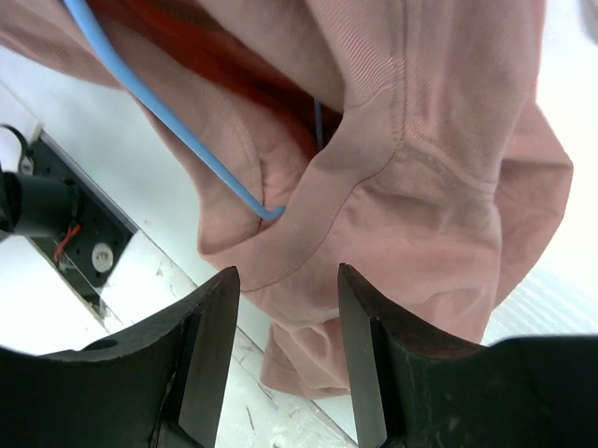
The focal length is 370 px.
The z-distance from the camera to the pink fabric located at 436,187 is 13.9 cm.
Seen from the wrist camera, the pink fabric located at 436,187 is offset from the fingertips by 5.6 cm to the right.
